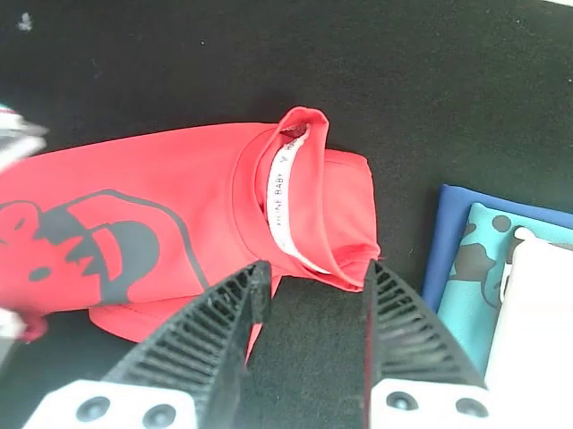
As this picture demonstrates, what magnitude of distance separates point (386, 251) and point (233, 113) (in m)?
0.14

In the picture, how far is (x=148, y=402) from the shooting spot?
7.4 centimetres

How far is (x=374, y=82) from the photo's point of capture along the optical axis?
0.904 feet

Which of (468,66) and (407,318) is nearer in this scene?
(407,318)

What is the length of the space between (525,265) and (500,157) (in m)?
0.10

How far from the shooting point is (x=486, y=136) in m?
0.27

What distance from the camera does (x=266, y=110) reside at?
0.27 m

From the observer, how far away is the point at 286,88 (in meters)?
0.28

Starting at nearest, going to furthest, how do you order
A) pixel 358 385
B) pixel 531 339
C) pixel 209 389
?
pixel 209 389 < pixel 531 339 < pixel 358 385

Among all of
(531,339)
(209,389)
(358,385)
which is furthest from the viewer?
(358,385)

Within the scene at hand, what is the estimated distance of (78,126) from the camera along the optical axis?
272mm

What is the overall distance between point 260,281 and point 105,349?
0.18m

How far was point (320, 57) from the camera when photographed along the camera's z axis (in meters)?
0.28

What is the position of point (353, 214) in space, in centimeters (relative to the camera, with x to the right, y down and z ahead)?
(4.3, 0.4, 24.4)

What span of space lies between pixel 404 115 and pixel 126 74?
189 mm

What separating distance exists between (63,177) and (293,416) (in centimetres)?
20.1

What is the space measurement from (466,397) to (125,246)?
0.21 meters

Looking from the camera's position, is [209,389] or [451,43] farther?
[451,43]

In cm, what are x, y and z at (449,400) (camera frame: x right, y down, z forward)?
(3.1, 3.6, 7.6)

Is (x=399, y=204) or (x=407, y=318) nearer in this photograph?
(x=407, y=318)

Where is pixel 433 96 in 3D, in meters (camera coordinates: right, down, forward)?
(0.102, -0.075, 0.274)

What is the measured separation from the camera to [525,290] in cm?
19.7

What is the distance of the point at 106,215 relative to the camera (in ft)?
0.80
